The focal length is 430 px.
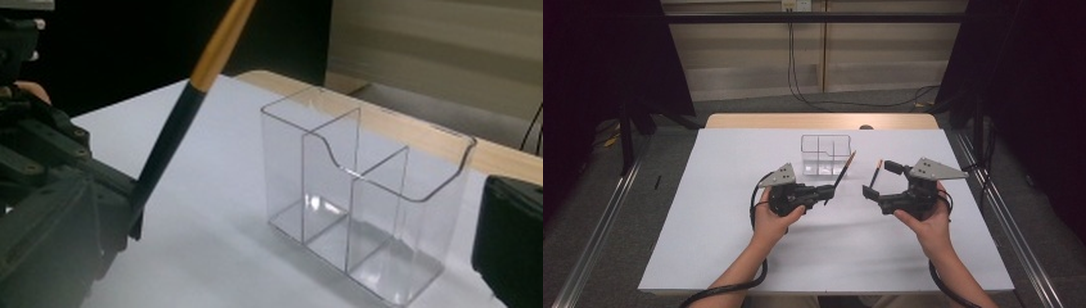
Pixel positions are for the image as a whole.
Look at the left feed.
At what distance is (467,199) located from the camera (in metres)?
0.364

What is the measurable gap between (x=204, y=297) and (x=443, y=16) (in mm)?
1452

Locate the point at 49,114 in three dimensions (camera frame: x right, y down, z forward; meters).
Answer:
(-0.113, -0.020, 0.210)

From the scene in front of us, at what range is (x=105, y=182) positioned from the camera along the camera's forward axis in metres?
0.174

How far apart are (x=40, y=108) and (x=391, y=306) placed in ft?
0.773

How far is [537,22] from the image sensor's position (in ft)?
4.206

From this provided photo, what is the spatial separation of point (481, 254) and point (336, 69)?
6.075 feet

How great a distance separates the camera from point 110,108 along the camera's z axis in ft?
1.878

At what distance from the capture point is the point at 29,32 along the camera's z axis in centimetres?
20.5

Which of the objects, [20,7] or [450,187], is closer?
[20,7]

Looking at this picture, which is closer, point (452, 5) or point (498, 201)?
point (498, 201)

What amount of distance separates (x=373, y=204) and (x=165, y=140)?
5.74 inches

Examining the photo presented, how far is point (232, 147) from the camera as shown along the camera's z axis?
459mm

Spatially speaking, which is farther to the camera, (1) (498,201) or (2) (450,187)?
(2) (450,187)

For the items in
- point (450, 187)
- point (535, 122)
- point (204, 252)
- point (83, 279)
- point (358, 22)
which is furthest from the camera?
point (358, 22)

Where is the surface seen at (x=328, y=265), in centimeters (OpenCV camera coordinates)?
(4.0, 8.0, 30.4)

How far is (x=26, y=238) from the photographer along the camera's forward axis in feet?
0.205

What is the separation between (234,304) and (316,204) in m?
0.086

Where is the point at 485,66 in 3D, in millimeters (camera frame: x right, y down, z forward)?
(694, -287, 1435)

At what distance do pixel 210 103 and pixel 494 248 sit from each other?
1.646ft

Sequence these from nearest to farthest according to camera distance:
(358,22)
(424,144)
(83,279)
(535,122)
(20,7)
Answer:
(83,279) < (20,7) < (424,144) < (535,122) < (358,22)

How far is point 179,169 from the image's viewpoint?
42.6 centimetres

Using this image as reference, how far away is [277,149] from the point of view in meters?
0.300
